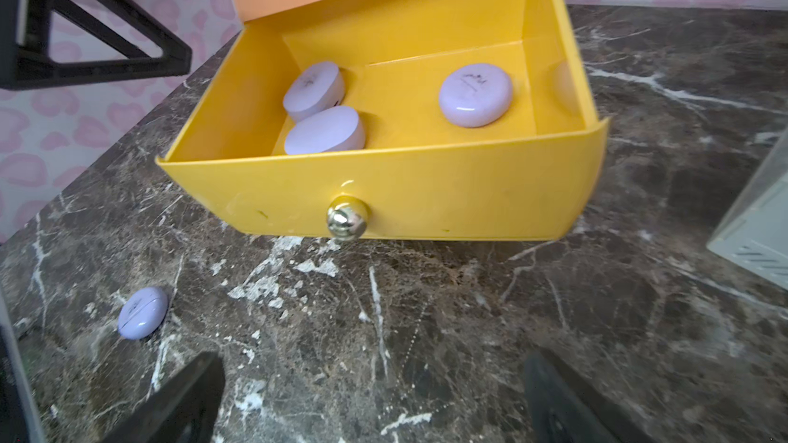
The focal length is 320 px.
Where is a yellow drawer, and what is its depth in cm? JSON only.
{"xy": [500, 181], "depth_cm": 13.5}
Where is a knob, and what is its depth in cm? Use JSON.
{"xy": [349, 212], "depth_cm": 16.0}
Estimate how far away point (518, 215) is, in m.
0.15
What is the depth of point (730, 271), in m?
0.22
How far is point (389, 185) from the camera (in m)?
0.15
